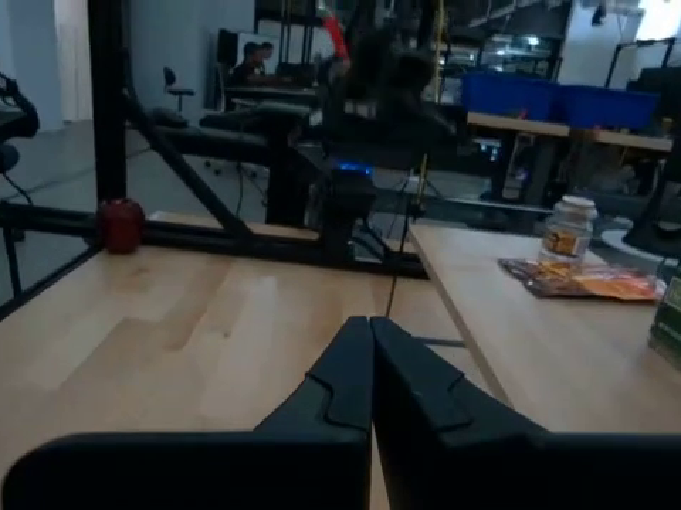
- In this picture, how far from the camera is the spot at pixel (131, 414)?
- Maybe 38.6 centimeters.
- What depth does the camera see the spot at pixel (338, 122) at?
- The depth is 54.9 centimeters.
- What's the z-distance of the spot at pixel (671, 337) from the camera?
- That's 29.1 centimeters.
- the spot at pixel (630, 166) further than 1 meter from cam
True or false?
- True.
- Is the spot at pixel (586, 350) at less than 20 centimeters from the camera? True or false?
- False.
